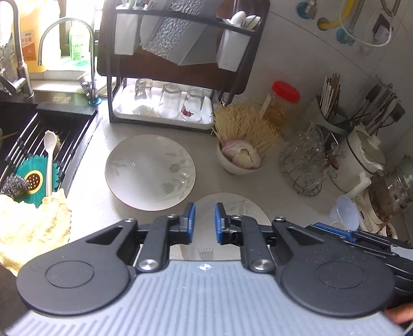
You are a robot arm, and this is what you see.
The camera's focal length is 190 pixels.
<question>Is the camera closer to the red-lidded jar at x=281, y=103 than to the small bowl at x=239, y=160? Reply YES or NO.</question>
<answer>NO</answer>
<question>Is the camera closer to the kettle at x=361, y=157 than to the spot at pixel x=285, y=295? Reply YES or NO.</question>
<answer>NO</answer>
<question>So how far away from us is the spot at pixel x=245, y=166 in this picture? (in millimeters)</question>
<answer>405</answer>
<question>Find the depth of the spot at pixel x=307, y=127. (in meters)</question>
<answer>0.547</answer>
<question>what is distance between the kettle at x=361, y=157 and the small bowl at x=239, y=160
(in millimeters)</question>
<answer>427</answer>
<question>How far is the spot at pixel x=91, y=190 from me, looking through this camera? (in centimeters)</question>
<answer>34.3</answer>
